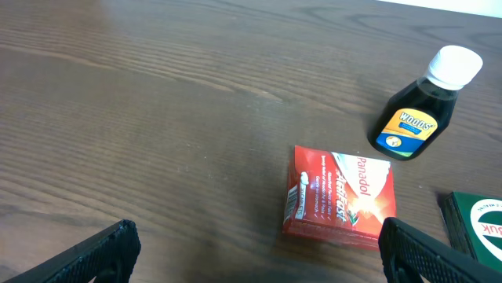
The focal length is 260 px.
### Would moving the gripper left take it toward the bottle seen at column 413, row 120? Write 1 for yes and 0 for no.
0

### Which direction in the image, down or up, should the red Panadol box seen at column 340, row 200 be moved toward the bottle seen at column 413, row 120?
up

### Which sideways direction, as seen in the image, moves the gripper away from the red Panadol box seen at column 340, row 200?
left

